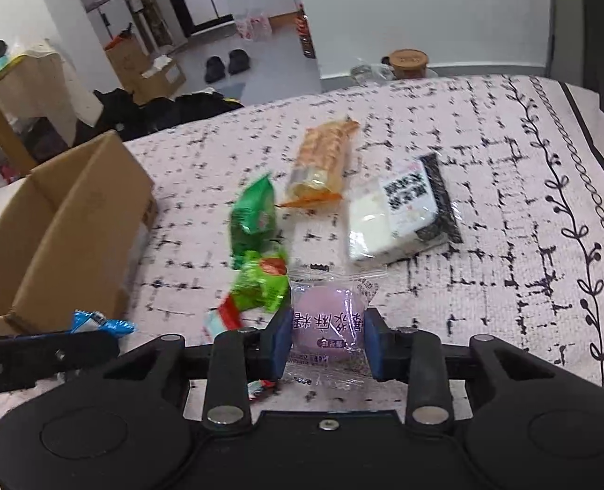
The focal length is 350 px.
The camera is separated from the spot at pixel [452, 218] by 7 inches.
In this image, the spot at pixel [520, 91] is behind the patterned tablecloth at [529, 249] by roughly 3 inches.
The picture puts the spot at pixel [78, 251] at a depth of 8 inches.
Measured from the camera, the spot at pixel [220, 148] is 14 inches away.
